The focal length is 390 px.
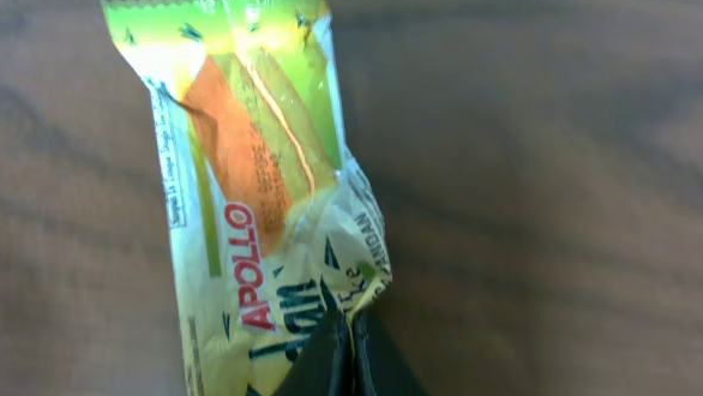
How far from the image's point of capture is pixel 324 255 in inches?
4.03

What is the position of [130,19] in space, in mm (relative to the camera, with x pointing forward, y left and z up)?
(118, 69, 55)

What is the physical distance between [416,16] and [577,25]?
0.052m

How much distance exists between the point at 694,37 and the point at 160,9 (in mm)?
170

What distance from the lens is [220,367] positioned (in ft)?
0.314

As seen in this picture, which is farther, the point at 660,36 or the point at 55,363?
the point at 660,36

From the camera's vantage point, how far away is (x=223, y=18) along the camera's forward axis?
11.7 cm

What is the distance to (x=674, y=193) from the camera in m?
0.115

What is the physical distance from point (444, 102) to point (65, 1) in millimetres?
125

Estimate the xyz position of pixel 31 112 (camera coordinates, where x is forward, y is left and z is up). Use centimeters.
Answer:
(11.5, 9.7, 2.6)

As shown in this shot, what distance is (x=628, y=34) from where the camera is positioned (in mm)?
124

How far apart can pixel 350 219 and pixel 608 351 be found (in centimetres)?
7.9

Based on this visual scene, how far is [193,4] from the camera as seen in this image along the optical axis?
0.390 ft

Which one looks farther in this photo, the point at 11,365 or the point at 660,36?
the point at 660,36

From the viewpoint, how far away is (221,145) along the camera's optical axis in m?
0.107

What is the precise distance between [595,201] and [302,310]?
0.089 metres

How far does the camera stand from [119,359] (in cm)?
10.2

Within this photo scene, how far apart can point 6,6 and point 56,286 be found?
91mm

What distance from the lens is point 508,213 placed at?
0.370ft

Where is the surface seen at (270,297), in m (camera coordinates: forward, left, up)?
(0.099, 0.021, -0.025)
